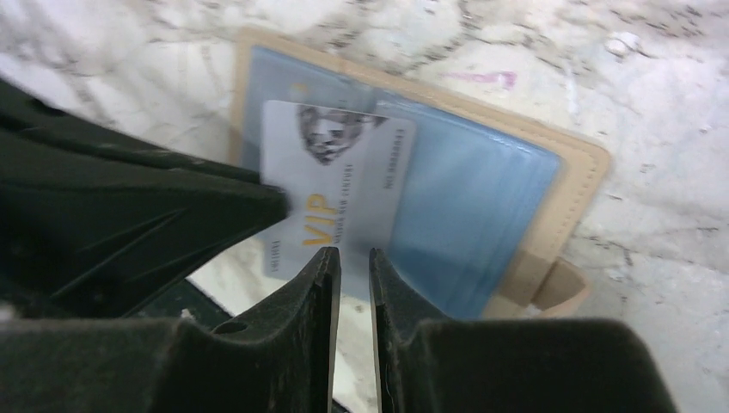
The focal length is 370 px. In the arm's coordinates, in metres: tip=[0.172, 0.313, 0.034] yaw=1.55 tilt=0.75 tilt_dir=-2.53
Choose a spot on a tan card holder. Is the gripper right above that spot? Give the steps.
Tan card holder: pixel (542, 281)
Where the gripper would land: (380, 237)
Error right in the image ≈ 0.068 m
Error up in the image ≈ -0.005 m
Image right, in the arm's axes = (cos(yaw), sin(yaw)) = (cos(1.55), sin(1.55)) = (0.021, 1.000)
Image up, in the arm's axes = (-sin(yaw), cos(yaw)) = (-1.000, 0.021)
Move = error right × image right + error up × image up = 0.068 × (0.021, 1.000) + (-0.005) × (-1.000, 0.021) = (0.006, 0.068) m
Target = tip + move = (0.172, 0.313) + (0.006, 0.068) = (0.178, 0.381) m
Length of the move = √(0.006² + 0.068²) = 0.068 m
Lined up (within 0.02 m)? 0.068 ≥ 0.02, so no
